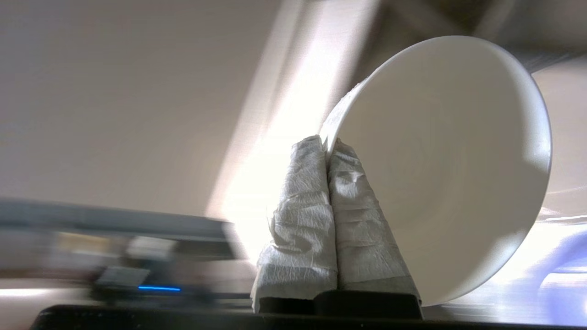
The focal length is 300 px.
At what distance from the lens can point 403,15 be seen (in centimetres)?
40.9

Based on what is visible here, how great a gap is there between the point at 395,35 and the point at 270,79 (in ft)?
0.76

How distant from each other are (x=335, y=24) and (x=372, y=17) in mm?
53

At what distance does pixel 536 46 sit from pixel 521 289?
0.32 metres

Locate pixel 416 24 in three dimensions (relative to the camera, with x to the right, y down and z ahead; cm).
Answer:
(17.6, -20.5, 42.5)

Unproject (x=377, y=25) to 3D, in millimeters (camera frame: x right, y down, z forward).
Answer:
(117, -199, 414)

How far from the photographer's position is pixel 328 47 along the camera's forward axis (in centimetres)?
43.8

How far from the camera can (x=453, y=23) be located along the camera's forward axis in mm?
423

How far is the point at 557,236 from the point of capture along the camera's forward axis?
1.138 ft

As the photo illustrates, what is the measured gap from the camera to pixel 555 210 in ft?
1.15

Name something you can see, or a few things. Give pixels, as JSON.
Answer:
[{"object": "small white bowl", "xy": [454, 174]}]

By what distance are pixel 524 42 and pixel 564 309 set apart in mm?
338

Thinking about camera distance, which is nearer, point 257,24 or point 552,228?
point 552,228

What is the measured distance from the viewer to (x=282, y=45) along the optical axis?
531mm

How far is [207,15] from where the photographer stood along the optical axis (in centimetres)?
51.3

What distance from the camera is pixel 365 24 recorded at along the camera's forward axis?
1.335 feet
